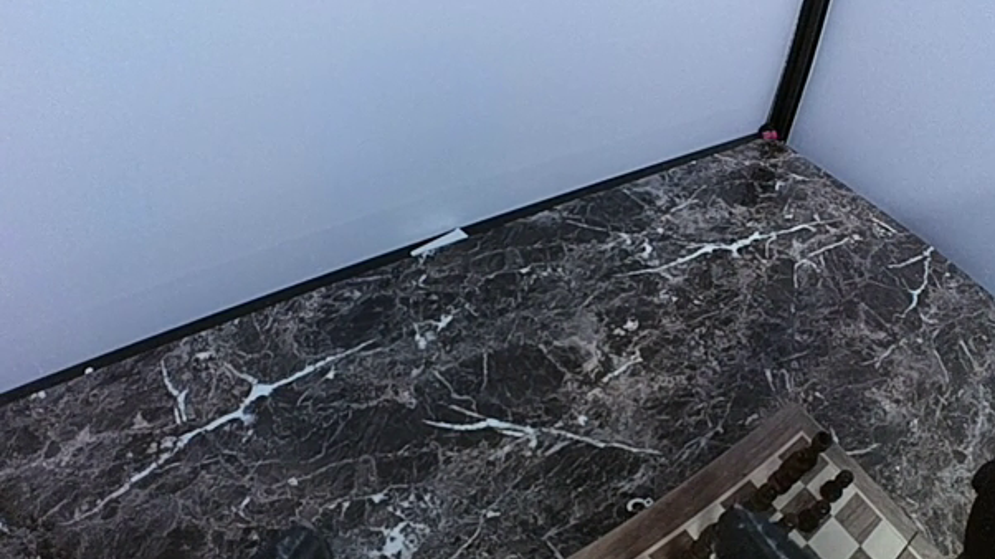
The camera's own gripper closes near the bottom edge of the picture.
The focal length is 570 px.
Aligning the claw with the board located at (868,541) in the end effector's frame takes twenty-three centimetres right and twenty-one centimetres down.
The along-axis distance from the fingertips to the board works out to thirteen centimetres.
